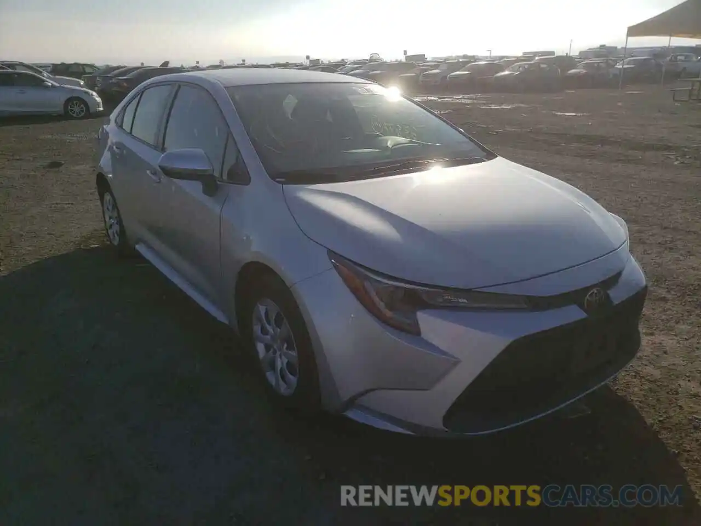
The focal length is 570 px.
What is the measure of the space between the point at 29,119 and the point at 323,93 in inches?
692

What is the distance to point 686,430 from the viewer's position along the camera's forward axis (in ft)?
9.00

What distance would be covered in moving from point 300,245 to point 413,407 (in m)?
0.83

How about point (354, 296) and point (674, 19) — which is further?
point (674, 19)

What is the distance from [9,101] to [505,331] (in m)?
18.9

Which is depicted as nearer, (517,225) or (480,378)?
(480,378)

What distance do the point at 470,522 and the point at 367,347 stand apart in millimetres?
806

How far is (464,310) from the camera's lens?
215cm

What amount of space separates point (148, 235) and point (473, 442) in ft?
8.91

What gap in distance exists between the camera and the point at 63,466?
8.39 ft

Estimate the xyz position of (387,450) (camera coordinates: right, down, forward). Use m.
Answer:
(0.17, 0.87, 2.66)

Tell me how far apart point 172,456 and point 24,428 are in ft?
2.67

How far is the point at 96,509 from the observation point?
2318mm

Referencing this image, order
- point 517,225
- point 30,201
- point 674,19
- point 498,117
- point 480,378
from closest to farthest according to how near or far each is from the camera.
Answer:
point 480,378 < point 517,225 < point 30,201 < point 498,117 < point 674,19

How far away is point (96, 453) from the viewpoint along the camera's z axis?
264 centimetres

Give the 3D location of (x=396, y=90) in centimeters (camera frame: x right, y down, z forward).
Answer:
(34, -130, 431)

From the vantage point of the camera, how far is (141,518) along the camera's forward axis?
7.47ft

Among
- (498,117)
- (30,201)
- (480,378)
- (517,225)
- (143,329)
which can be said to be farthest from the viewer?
(498,117)

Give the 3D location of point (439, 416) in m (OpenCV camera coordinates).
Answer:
(0.34, 0.58, 2.19)

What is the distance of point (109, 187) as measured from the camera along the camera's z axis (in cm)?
492

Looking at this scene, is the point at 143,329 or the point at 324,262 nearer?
the point at 324,262

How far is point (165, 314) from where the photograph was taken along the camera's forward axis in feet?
13.3

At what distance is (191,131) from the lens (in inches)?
141
